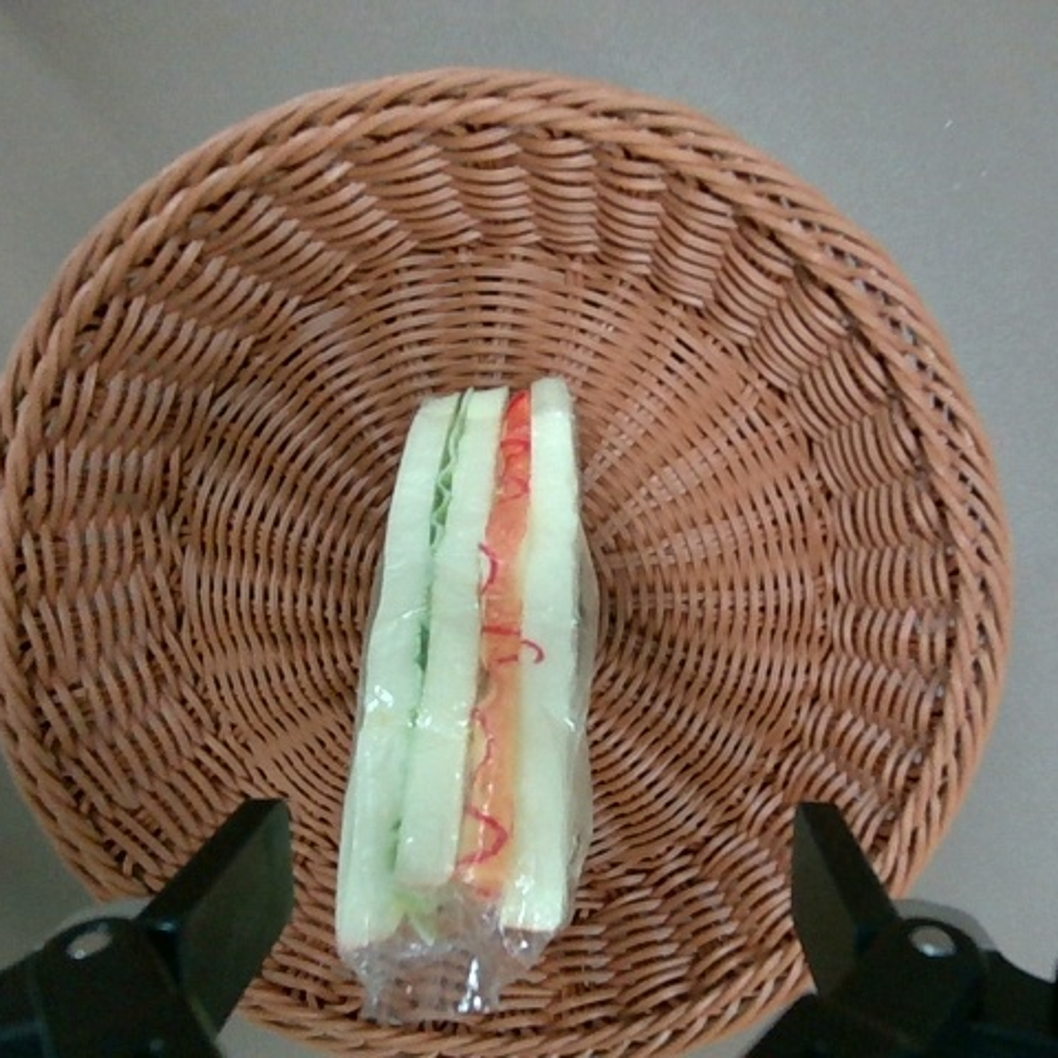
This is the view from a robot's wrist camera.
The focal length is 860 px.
Carrying the reddish-brown wicker basket near [827, 463] to the sandwich means a horizontal move to the left in the frame.
Sliding the reddish-brown wicker basket near [827, 463] over to the sandwich would move it in the image in this vertical direction: down.
